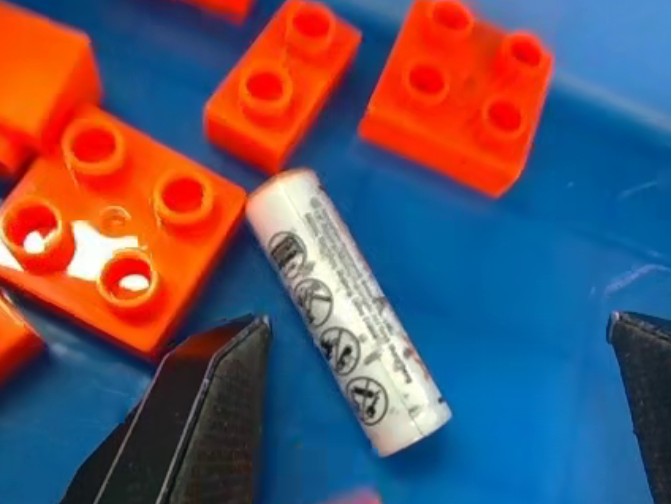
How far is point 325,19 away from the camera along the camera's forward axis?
12.5 cm

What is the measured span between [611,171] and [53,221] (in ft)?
0.377

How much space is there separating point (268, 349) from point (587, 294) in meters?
0.068

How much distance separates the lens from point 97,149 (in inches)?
4.19

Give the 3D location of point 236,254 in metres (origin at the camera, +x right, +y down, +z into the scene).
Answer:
(-0.018, 0.001, 0.115)

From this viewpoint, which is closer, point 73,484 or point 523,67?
point 73,484

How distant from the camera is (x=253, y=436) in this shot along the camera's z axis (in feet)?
0.304

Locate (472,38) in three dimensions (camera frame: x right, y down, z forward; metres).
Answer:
(0.028, -0.043, 0.130)

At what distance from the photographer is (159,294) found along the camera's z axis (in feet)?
0.322

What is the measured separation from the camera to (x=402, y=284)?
0.120 metres

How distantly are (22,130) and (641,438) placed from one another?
106 mm

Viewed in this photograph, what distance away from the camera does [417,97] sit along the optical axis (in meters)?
0.121

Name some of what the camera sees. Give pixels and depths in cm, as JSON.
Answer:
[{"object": "battery", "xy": [345, 311], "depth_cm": 10.4}]

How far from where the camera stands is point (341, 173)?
4.94 inches

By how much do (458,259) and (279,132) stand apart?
42mm

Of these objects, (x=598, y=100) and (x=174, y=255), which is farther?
(x=598, y=100)

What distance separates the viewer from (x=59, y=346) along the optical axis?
0.331ft
